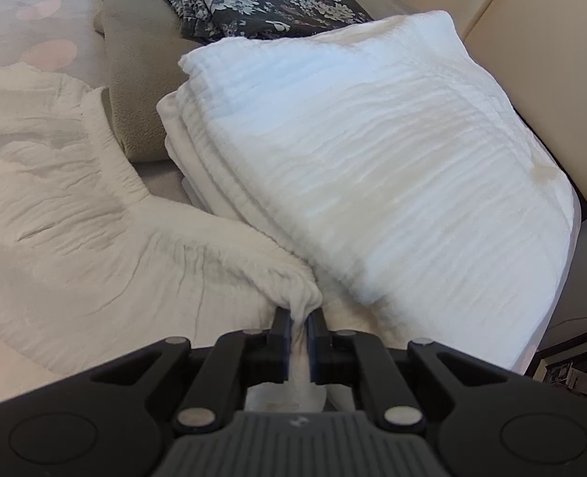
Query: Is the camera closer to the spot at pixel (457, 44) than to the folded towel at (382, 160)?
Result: no
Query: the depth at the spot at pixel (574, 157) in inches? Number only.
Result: 21
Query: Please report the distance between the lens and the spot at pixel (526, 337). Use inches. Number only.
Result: 6
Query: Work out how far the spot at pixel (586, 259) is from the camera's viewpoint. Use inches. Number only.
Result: 24
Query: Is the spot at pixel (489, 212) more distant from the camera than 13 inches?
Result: no
